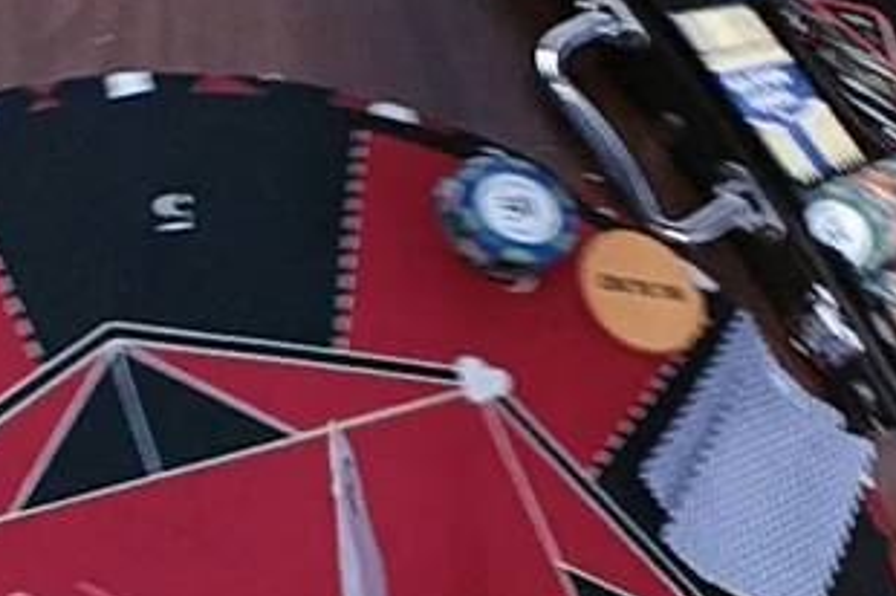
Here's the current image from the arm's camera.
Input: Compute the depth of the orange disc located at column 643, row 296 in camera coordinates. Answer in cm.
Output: 33.7 centimetres or so.
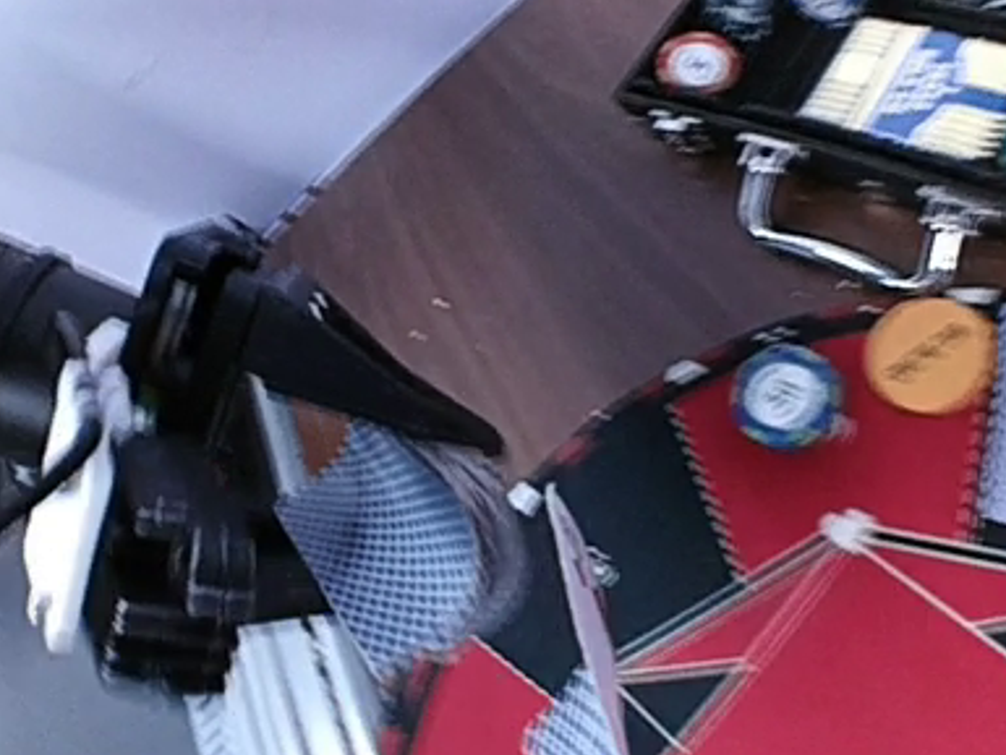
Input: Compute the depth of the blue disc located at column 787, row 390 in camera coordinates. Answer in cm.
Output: 33.4 centimetres or so.
